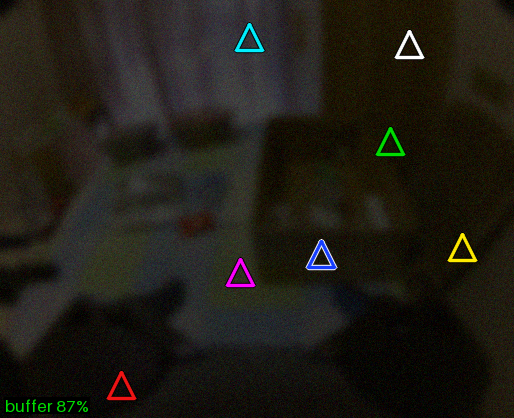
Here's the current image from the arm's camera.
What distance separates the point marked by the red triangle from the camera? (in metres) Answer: 0.038 metres
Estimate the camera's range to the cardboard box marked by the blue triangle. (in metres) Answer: 0.295 metres
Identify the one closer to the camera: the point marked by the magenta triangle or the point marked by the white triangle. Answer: The point marked by the magenta triangle
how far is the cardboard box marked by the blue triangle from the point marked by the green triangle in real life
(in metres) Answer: 0.741 metres
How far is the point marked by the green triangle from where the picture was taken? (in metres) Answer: 0.783 metres
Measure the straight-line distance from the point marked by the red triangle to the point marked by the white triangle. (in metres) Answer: 0.928 metres
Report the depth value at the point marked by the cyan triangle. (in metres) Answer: 1.153 metres
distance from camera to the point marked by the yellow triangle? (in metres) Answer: 0.520 metres
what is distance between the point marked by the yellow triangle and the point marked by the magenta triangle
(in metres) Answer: 0.657 metres
